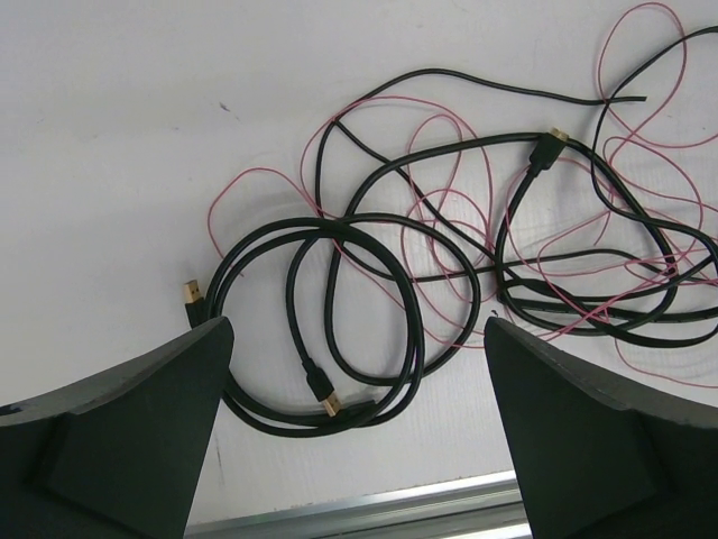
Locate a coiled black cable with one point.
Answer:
[370, 326]

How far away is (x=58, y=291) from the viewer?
0.28 metres

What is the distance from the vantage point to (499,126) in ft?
0.93

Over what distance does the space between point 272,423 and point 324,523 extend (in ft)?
0.27

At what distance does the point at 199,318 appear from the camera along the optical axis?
27.3cm

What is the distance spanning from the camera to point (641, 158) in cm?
29.1

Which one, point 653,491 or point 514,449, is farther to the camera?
point 514,449

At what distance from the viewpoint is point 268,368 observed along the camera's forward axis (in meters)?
0.29

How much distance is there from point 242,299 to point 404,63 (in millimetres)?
183

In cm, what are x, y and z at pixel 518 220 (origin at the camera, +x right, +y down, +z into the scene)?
(10.4, -3.7, 29.0)

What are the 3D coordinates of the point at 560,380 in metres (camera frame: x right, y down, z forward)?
(0.042, 0.022, 0.093)

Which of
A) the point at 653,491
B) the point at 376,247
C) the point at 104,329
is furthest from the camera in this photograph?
the point at 104,329

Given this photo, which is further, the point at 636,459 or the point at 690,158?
the point at 690,158

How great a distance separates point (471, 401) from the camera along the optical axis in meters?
0.30

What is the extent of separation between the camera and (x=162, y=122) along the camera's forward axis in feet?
0.91

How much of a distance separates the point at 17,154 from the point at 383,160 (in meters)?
0.23

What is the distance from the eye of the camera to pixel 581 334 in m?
0.29
